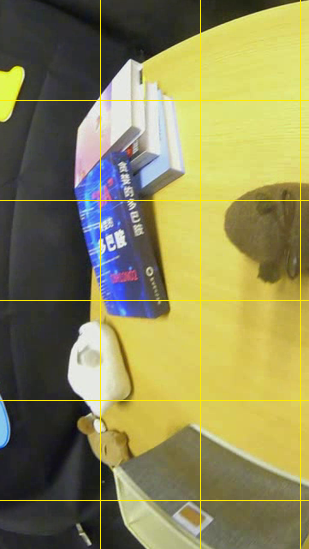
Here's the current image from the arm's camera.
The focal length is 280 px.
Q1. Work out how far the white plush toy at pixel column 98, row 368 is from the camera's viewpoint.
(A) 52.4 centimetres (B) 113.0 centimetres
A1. A

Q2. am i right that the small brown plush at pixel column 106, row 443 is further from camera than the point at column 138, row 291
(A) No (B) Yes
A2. B

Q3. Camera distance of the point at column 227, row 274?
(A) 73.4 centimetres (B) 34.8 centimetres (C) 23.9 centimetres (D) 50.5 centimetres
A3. B

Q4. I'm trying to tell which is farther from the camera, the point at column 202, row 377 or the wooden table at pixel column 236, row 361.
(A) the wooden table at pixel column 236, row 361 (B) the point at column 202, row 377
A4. B

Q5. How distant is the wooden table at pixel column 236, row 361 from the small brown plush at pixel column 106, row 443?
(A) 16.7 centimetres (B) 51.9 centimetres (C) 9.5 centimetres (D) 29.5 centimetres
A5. B

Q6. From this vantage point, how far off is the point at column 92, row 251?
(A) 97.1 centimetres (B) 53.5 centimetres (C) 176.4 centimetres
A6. B

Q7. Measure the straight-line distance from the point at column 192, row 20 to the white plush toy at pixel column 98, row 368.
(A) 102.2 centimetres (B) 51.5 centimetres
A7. A

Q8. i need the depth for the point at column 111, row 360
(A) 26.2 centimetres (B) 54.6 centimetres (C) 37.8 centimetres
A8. B

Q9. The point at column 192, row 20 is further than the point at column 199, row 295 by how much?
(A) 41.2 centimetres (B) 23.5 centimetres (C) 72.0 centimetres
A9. B

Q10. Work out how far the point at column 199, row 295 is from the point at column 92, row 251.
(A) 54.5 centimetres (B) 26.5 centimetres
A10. B

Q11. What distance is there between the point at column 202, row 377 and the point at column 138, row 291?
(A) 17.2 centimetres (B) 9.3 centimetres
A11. A

